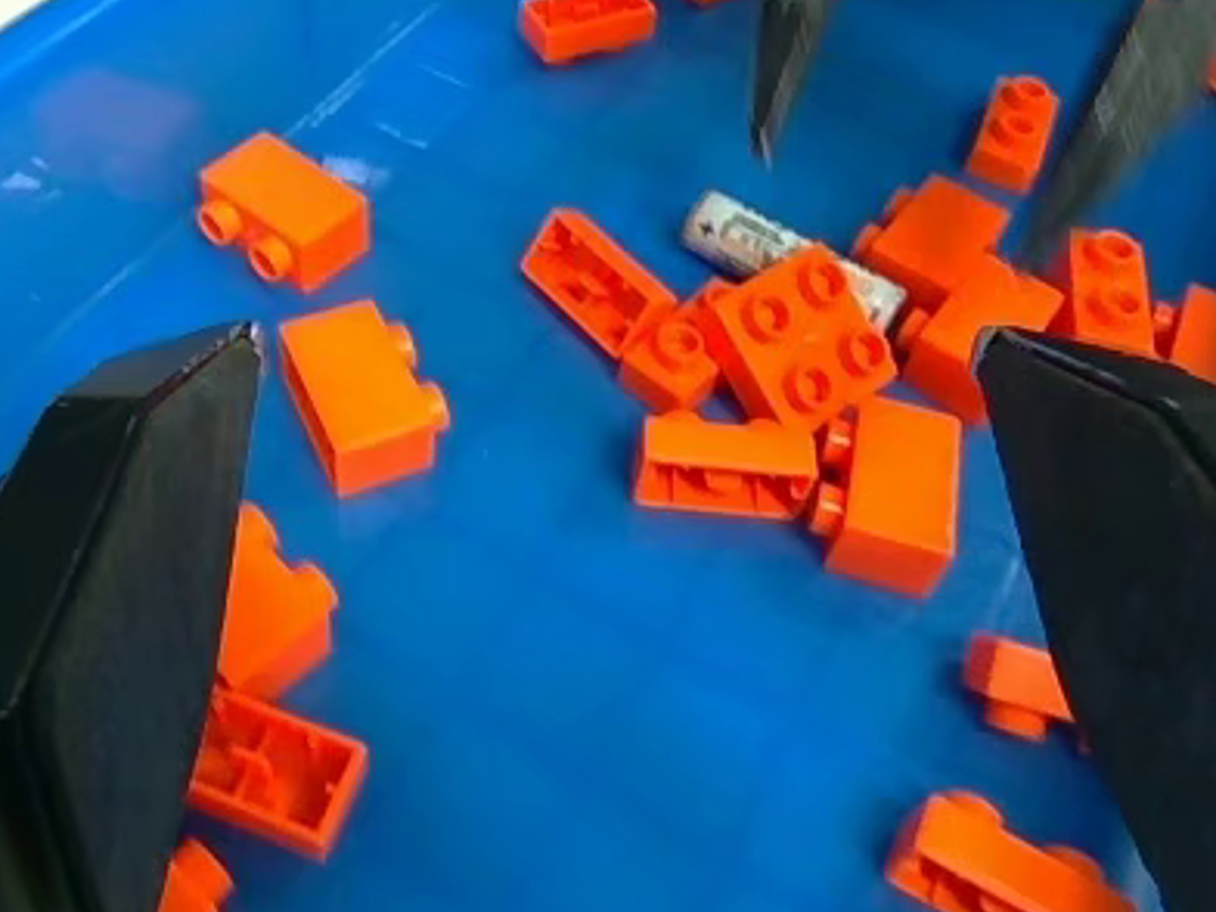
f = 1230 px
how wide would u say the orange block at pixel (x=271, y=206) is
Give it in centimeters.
2.4 centimeters

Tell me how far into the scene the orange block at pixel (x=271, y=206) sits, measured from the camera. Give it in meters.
0.245 meters

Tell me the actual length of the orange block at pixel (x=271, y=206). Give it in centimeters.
3.5 centimeters

